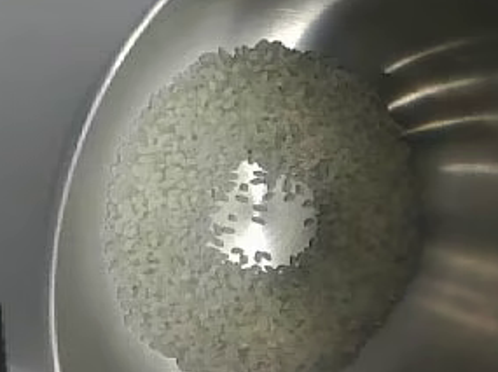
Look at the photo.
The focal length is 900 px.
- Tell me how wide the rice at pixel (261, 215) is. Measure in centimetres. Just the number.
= 12.2
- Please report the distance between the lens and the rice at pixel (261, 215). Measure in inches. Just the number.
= 13.6
